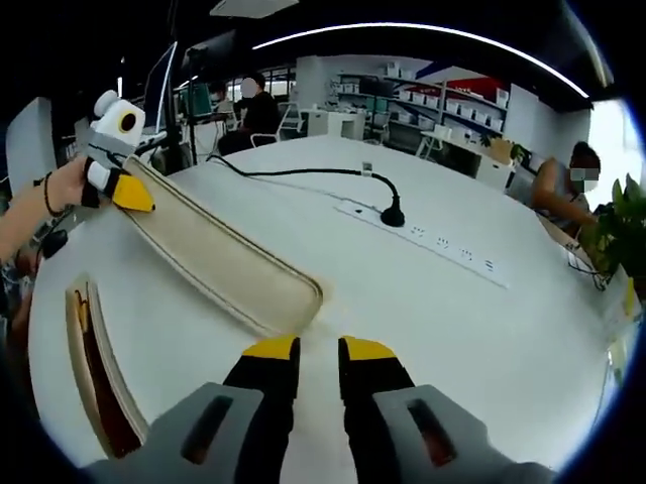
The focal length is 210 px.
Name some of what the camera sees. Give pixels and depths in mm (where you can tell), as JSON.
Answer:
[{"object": "white power strip", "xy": [444, 245], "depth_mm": 271}, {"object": "black cable", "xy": [303, 171]}, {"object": "open cutlery case", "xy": [96, 373]}, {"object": "round white table", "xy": [485, 343], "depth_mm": 145}, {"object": "plug", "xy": [390, 214], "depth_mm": 294}]

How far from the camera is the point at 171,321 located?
15.0 centimetres

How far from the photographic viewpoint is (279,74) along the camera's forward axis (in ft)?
14.598

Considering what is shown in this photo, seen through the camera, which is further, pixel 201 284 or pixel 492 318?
pixel 492 318

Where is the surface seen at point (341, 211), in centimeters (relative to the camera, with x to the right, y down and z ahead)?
(3.3, -4.7, 32.3)

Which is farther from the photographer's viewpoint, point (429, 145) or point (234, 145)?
point (429, 145)

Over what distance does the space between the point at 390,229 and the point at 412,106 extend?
4.780m

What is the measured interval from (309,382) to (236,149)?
2114 millimetres

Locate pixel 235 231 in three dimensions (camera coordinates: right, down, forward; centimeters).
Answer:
(-6.4, -0.8, 15.4)

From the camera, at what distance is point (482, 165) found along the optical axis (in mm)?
1773

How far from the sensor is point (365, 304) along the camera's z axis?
0.189m

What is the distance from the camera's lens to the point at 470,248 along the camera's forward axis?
0.884 ft

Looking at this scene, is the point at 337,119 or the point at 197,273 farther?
the point at 337,119

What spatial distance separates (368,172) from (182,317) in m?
0.290

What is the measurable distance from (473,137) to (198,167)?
9.651ft

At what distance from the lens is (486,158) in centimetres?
171.4

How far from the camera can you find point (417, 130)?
377.9 cm

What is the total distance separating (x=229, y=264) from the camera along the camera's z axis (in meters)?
0.150
